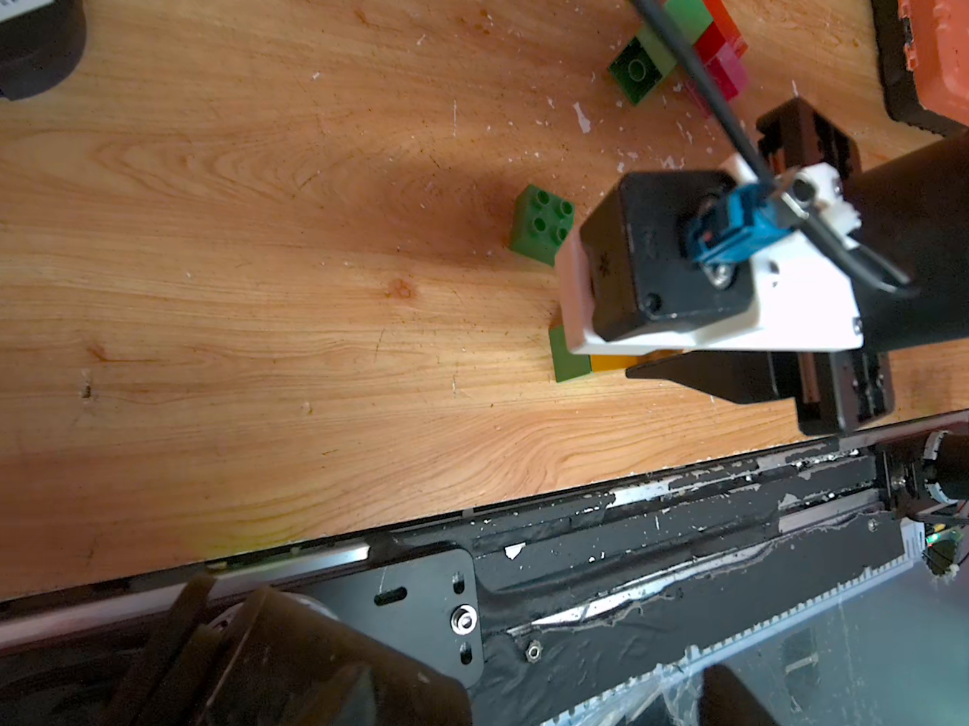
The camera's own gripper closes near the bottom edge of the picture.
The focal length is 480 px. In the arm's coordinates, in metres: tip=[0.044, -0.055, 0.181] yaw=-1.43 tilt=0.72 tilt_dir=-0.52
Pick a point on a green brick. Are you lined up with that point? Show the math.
Green brick: pixel (541, 225)
Where the gripper would land if lowered straight down: (375, 550)
Error right in the image ~ 0.086 m
Error up in the image ~ 0.168 m
Image right, in the arm's axes = (cos(yaw), sin(yaw)) = (cos(-1.43), sin(-1.43)) = (0.140, -0.990)
Image up, in the arm's axes = (-sin(yaw), cos(yaw)) = (0.990, 0.140)
Move = error right * image right + error up * image up = 0.086 * (0.140, -0.990) + 0.168 * (0.990, 0.140) = (0.178, -0.062) m
Target = tip + move = (0.044, -0.055) + (0.178, -0.062) = (0.222, -0.117) m
Length of the move = sqrt(0.178**2 + (-0.062)**2) = 0.188 m
Lined up (within 0.02 m)? 0.188 >= 0.02, so no
